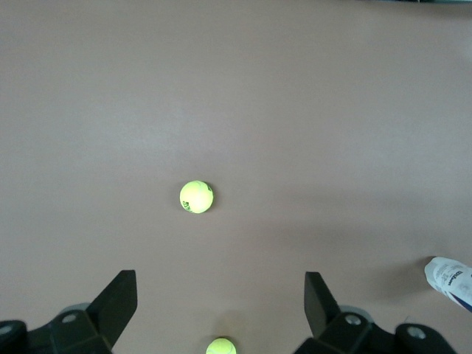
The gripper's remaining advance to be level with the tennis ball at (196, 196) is 16.3 inches.
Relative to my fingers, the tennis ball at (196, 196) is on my left.
